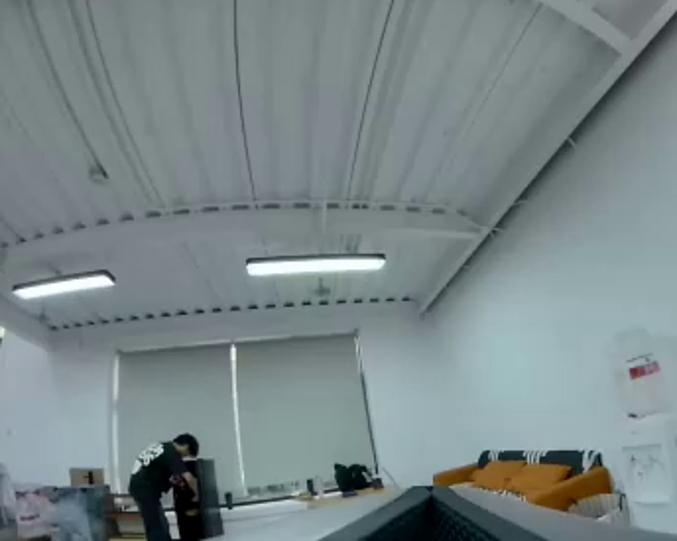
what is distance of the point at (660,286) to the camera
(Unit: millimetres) 992 mm
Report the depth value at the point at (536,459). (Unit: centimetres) 169.2 cm
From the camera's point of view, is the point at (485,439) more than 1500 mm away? yes
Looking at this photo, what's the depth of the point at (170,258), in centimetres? 289.5 cm
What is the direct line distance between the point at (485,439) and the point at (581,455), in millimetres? 1375 mm
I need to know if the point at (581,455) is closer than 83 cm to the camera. no
